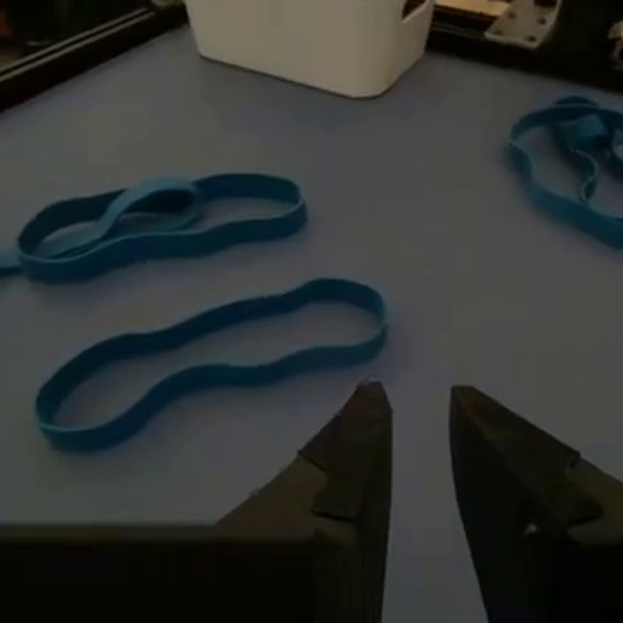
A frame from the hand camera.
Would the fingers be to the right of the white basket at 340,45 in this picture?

Yes.

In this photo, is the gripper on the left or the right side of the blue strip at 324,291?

right

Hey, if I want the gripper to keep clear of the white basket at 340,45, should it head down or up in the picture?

down

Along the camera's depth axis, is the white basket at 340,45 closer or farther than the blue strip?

farther

